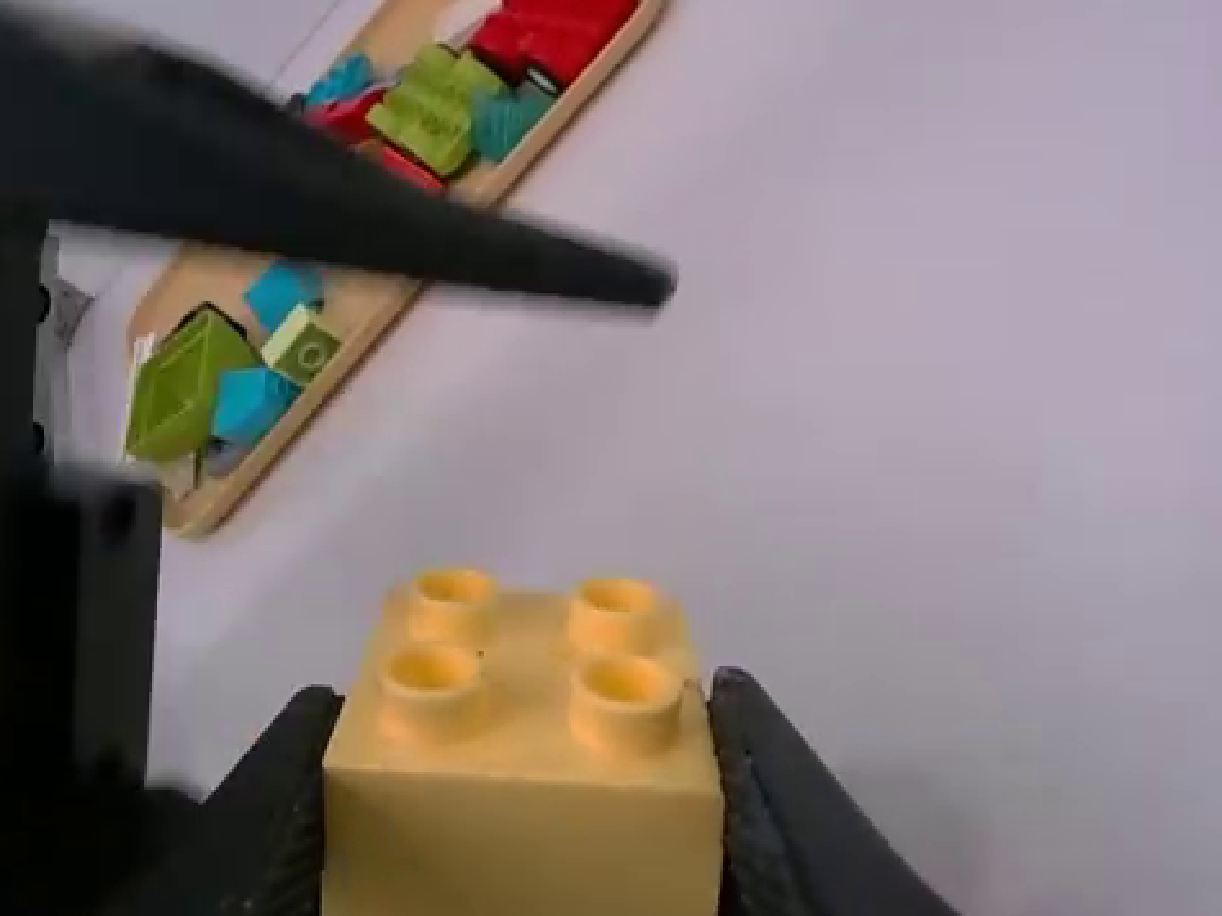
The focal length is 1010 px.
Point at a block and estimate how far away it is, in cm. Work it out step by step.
Position in the image: (526, 801)
Endpoints: (325, 770), (716, 770)
Size in the image = 716 - 325 = 391 px
Real size ≈ 3.1 cm
Distance = focal length · real size / size in the image = 1010 · 3.1 / 391 = 8.0 cm
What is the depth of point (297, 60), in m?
0.774
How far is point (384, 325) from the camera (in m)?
0.488
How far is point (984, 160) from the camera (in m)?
0.310
